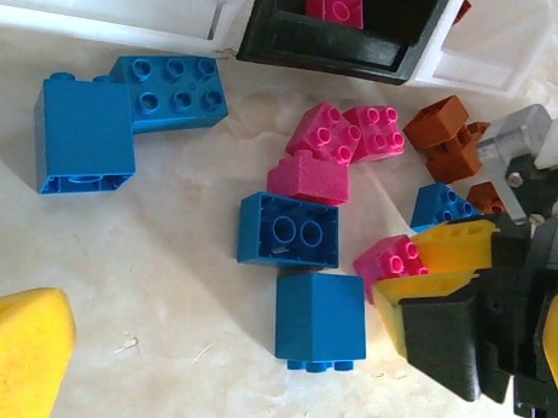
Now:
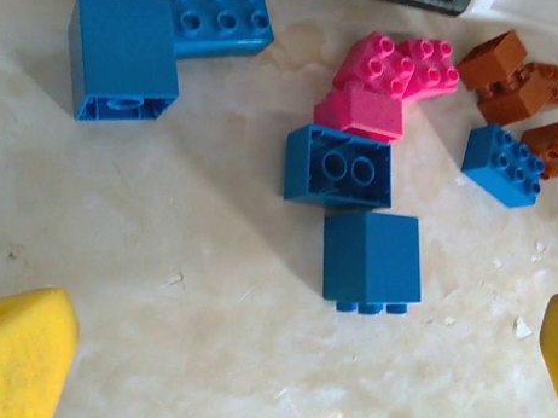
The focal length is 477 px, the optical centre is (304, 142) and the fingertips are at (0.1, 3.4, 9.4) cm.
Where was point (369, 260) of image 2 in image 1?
[315, 320]
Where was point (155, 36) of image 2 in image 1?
[114, 118]
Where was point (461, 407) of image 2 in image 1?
out of view
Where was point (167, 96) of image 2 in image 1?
[124, 173]
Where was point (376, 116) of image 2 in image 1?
[323, 182]
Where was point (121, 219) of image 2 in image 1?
[79, 287]
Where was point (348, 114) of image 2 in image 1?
[296, 181]
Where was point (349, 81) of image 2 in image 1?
[298, 150]
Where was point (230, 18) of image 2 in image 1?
[186, 97]
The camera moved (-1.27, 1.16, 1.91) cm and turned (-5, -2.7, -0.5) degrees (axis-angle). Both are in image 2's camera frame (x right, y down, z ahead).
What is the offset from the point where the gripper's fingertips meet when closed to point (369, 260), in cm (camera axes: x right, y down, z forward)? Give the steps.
In image 1: (315, 320)
Lens distortion: small
With the camera's turn undone = (315, 320) rotated by (5, 2.7, 0.5) degrees = (336, 274)
Shift in x = 336 - 369 = -33 px
Pixels from centre = 336 - 304 = 32 px
Depth = (focal length × move right - pixels from centre × move ahead) / shift = (477 × (-1.27) - 32 × 1.91) / (-33) = (-605.79 - 61.12) / (-33) = -666.91 / (-33) = 20.2 cm
Right of the camera = (x - centre x) × depth / focal length = (369 - 304) × 20.2 / 477 = 2.8 cm
Down from the camera = (y - centre y) × depth / focal length = (260 - 142) × 20.2 / 477 = 5.0 cm
From the fingertips = (right, down, depth) - fingertips = (2.8, 5.0, 20.2) - (0.1, 3.4, 9.4) = (2.7, 1.6, 10.8) cm
Would closing now pinch that exact spot? no
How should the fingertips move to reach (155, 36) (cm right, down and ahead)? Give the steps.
In image 1: (114, 118)
Lens distortion: small
With the camera's turn undone = (114, 118) rotated by (5, 2.7, 0.5) degrees = (139, 75)
Shift in y = 75 - 36 = 39 px
Pixels from centre = 75 - 142 = -67 px
Depth = (focal length × move down - pixels from centre × move ahead) / shift = (477 × 1.16 - (-67) × 1.91) / 39 = (553.32 - (-127.97)) / 39 = 681.29 / 39 = 17.5 cm
Right of the camera = (x - centre x) × depth / focal length = (155 - 304) × 17.5 / 477 = -5.5 cm
Down from the camera = (y - centre y) × depth / focal length = (36 - 142) × 17.5 / 477 = -3.9 cm
From the fingertips = (right, down, depth) - fingertips = (-5.5, -3.9, 17.5) - (0.1, 3.4, 9.4) = (-5.6, -7.3, 8.1) cm
Would closing now pinch that exact spot? no
